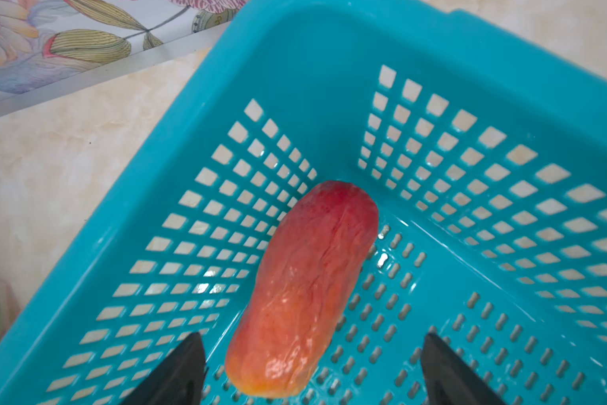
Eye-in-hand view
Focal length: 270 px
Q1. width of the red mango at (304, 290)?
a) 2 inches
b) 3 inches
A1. a

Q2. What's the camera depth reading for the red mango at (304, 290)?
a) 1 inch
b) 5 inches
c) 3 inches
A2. b

